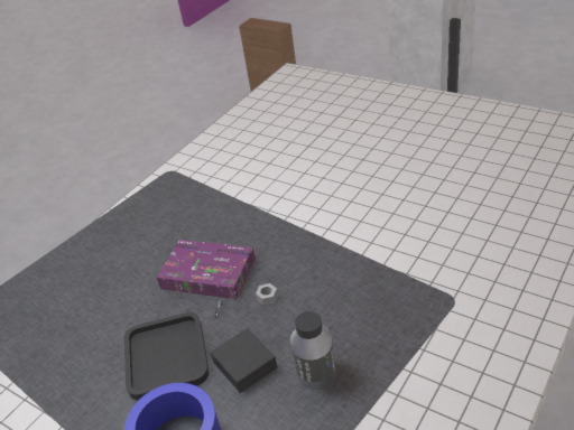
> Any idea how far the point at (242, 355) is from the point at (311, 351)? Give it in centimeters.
11
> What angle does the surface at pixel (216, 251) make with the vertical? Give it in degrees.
90
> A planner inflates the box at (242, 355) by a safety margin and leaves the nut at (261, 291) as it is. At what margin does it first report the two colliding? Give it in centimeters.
6
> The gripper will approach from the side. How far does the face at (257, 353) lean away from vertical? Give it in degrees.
90
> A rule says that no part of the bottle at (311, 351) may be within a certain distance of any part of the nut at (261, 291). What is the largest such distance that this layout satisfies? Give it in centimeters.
11
